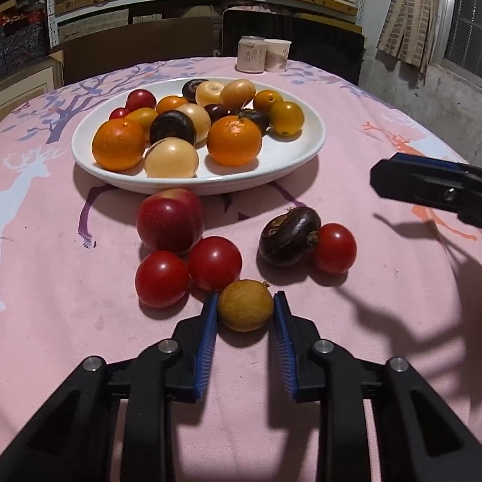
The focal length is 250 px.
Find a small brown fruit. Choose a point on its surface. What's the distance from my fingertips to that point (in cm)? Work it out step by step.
Where the fingertips would meet: at (244, 303), depth ≈ 13.1 cm
Small brown fruit: at (245, 304), depth ≈ 10.8 cm
Ahead = object depth - fingertip depth = 10.8 - 13.1 = -2.3 cm
Right of the fingertips ≈ 0.1 cm
Down from the fingertips ≈ -0.5 cm
Straight-line distance = sqrt(ahead^2 + right^2 + down^2) = sqrt((-2.3)^2 + 0.1^2 + (-0.5)^2) = 2.4 cm
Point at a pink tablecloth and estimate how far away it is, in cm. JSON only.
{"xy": [45, 316], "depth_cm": 11.0}
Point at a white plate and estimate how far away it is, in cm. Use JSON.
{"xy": [301, 161], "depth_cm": 17.3}
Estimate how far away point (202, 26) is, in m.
0.970
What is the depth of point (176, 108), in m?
0.206
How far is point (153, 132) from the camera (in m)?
0.185
